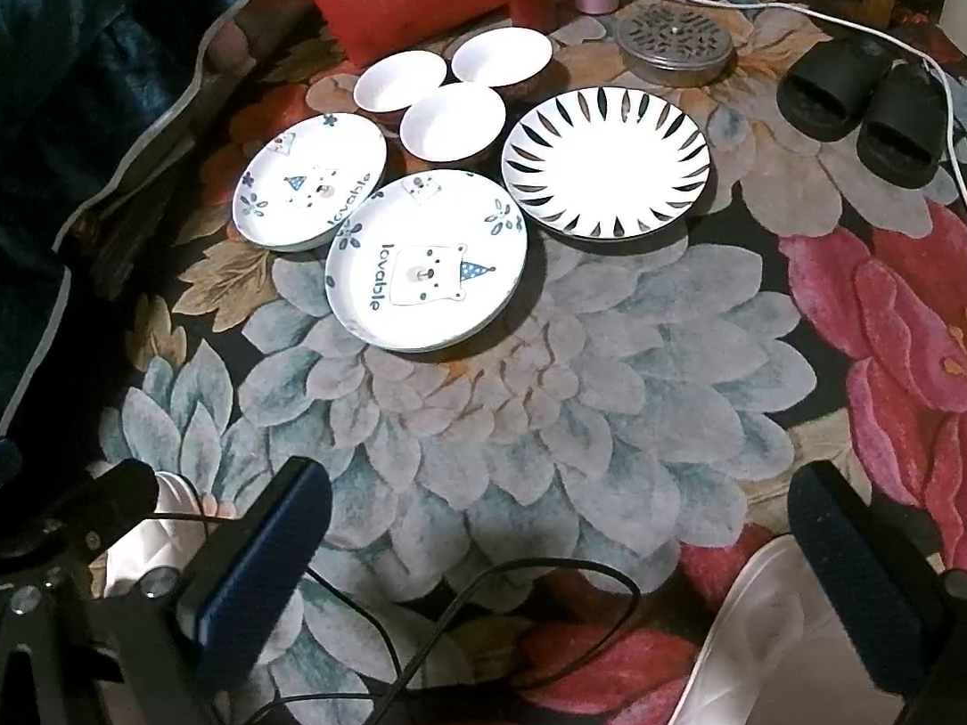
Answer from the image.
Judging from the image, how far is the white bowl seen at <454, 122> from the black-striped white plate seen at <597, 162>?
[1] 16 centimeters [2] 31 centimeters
1

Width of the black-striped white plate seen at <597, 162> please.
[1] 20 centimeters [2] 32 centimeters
1

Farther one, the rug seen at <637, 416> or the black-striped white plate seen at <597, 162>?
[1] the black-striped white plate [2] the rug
1

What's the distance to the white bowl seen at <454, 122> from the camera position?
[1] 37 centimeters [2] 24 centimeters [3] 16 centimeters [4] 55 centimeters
4

